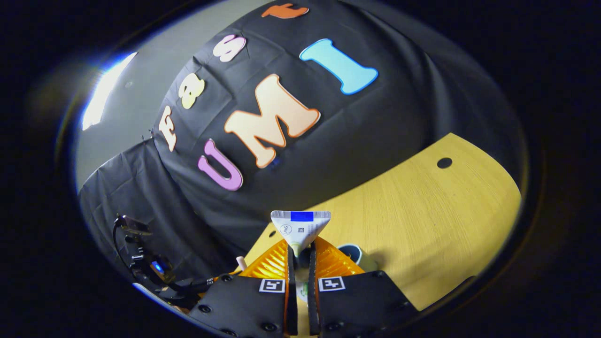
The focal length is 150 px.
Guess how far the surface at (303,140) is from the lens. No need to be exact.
58cm
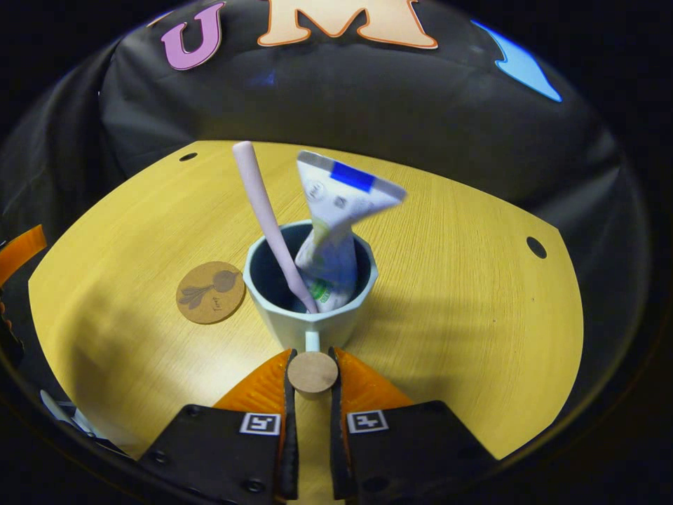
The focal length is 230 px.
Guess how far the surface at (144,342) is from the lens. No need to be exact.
16cm
